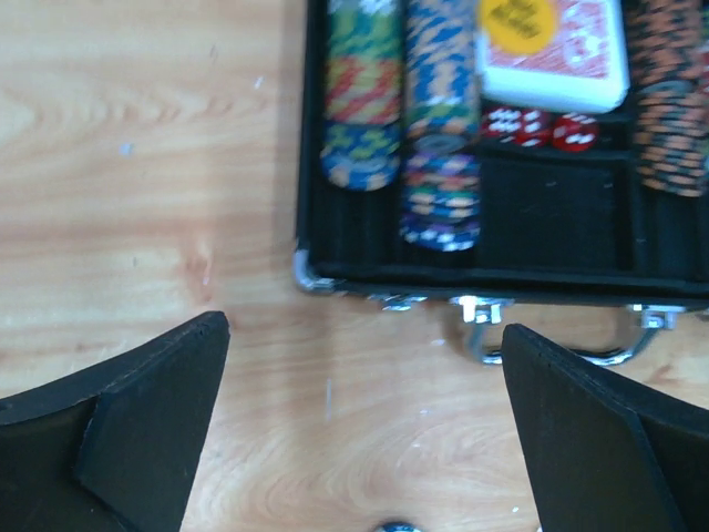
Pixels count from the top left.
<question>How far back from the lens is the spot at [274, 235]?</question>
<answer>27 cm</answer>
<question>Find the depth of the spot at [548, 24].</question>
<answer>28 cm</answer>
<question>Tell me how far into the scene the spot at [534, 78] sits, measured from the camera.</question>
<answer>28 cm</answer>
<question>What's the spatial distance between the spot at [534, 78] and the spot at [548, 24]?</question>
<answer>4 cm</answer>
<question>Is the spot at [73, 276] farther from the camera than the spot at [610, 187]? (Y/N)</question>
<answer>N</answer>
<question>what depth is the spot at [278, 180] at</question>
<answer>28 cm</answer>
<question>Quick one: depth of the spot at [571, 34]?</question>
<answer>28 cm</answer>
